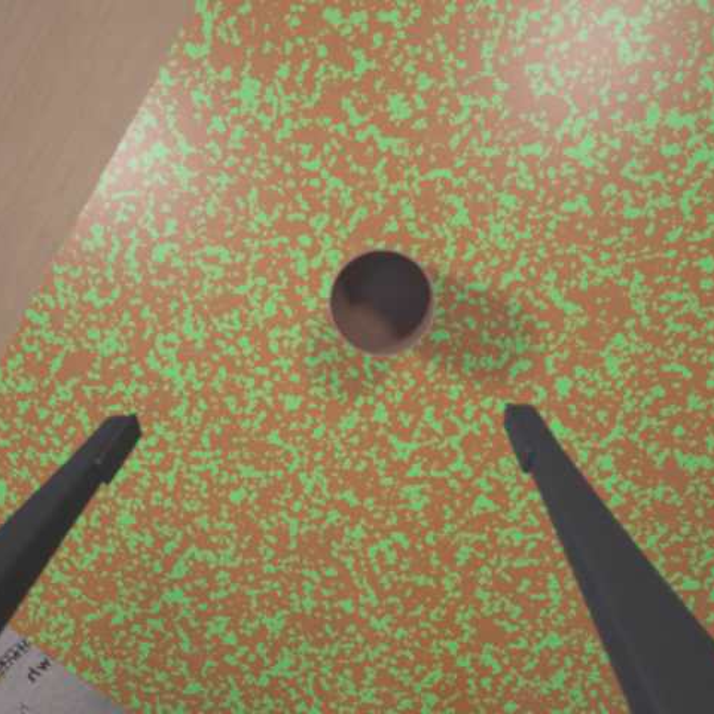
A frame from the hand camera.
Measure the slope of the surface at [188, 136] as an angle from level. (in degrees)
0°
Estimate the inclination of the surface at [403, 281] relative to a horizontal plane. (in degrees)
0°
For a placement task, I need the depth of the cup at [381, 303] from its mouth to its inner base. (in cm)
6cm
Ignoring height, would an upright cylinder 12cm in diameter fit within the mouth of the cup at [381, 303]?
nope
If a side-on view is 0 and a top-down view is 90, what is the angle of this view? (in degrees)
77°
